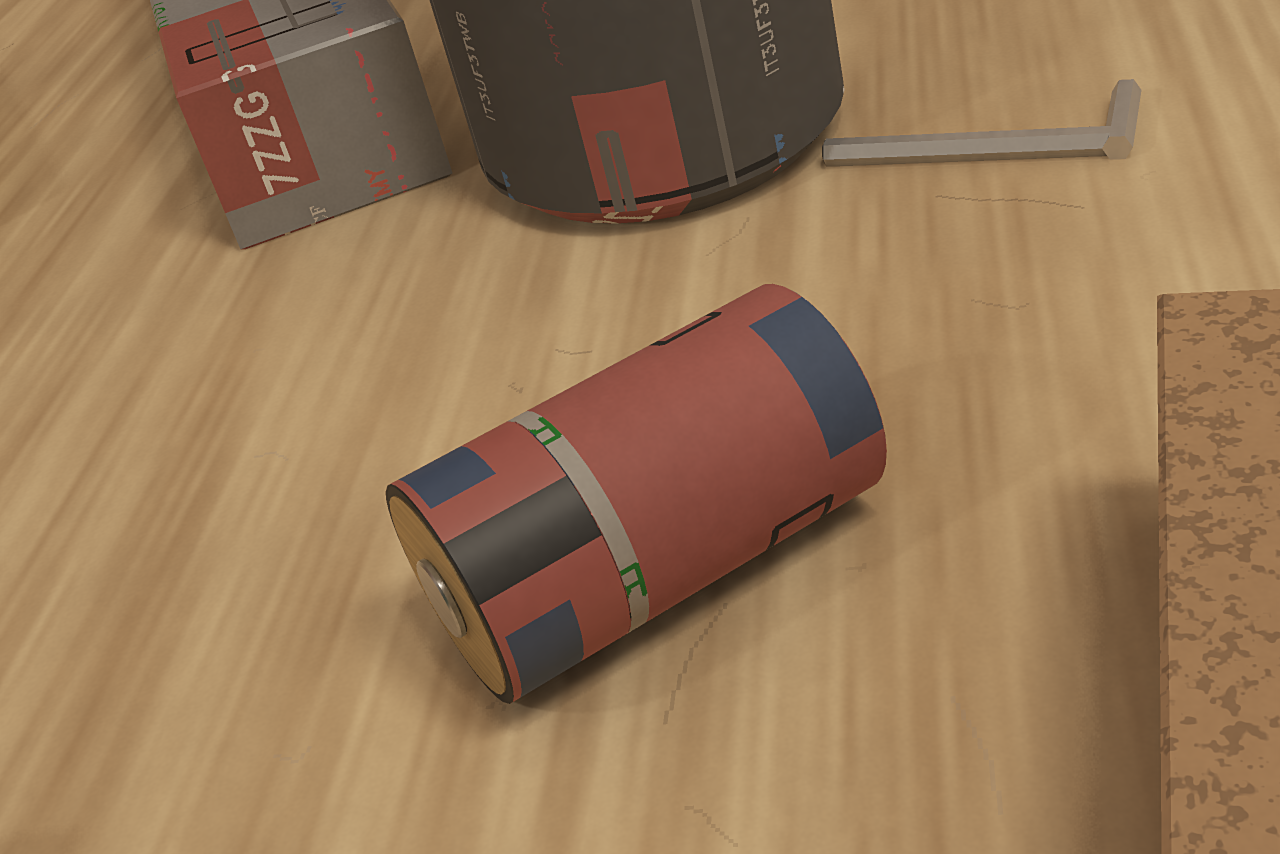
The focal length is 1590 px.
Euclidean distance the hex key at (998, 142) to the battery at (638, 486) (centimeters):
13.2
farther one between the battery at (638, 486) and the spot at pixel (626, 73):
spot at pixel (626, 73)
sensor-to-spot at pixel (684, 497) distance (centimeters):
20.4
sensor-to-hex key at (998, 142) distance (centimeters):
29.8
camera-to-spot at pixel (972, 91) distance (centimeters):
32.4
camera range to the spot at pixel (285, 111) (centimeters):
32.5
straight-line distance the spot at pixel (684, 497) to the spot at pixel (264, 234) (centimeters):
16.6
